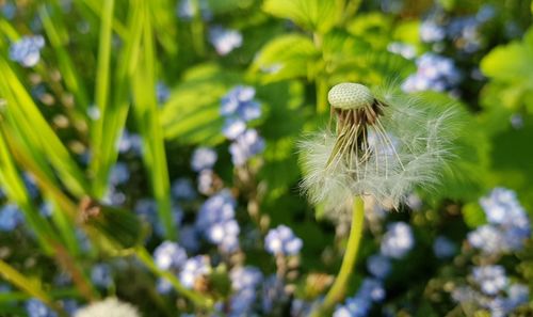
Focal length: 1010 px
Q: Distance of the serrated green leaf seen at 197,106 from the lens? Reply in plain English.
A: Roughly 38.2 cm.
